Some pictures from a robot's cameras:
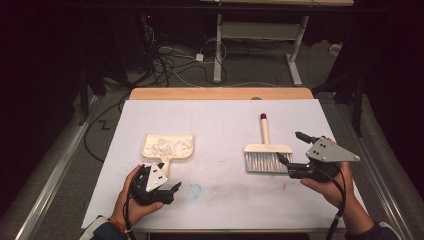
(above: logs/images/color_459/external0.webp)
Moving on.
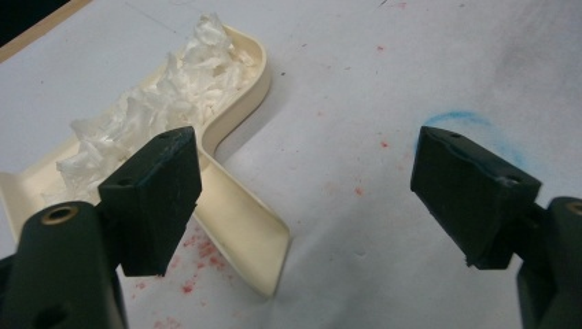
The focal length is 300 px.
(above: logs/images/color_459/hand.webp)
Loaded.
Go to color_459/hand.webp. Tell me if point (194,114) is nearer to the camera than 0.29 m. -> yes
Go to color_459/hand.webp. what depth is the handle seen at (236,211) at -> 0.153 m
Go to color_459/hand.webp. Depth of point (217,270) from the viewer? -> 0.140 m
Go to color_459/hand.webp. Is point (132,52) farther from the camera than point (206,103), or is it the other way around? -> point (132,52)
